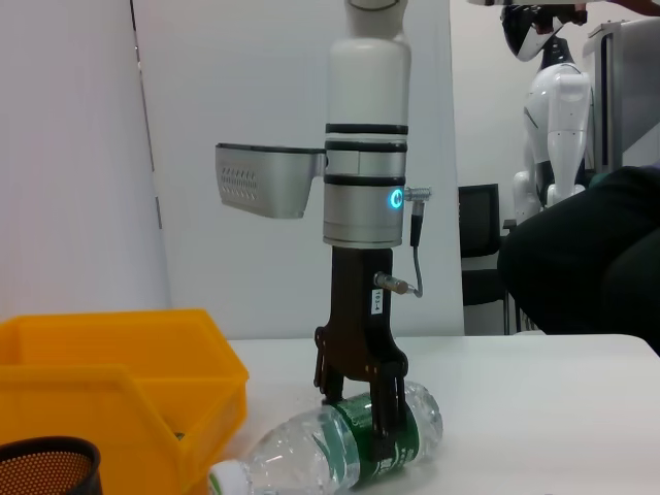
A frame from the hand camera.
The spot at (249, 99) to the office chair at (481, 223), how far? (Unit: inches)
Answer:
80.0 in
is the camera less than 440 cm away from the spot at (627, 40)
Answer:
Yes
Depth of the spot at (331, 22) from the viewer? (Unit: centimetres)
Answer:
75.8 cm
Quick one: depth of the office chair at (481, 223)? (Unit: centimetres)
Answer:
267.4 cm
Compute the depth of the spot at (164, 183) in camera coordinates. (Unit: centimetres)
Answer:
83.4 cm
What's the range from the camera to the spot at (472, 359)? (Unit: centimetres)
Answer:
70.6 cm
